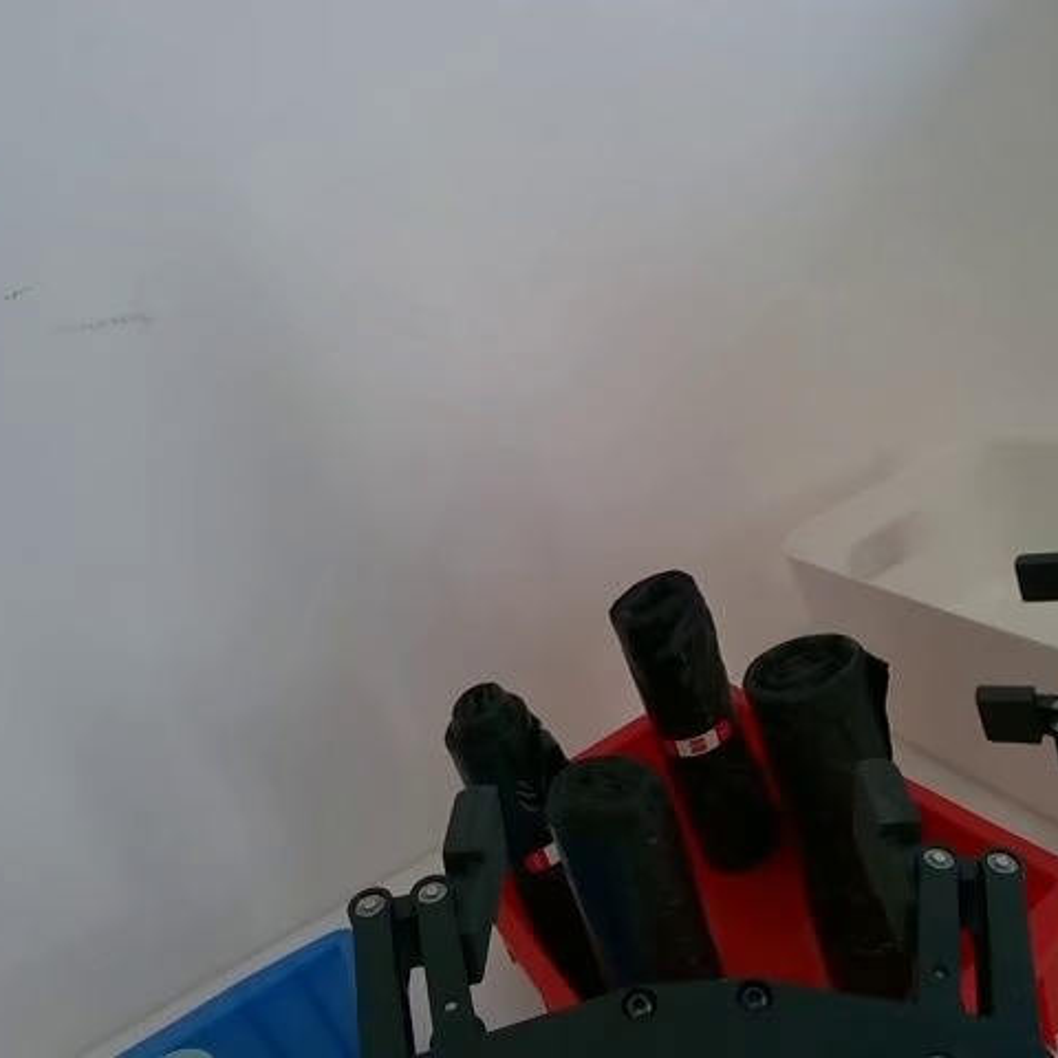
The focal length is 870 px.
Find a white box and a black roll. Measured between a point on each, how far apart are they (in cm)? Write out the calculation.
White box: at (907, 571), depth: about 60.2 cm
Black roll: at (662, 618), depth: about 39.3 cm
Gap across the image: about 17.4 cm
Depth gap = 60.2 - 39.3 = 20.9 cm
Distance = sqrt(gap across the image^2 + depth gap^2) = sqrt(17.4^2 + 20.9^2) = 27.2 cm
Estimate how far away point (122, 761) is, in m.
0.44
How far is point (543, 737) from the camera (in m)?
0.36
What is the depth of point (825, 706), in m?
0.31
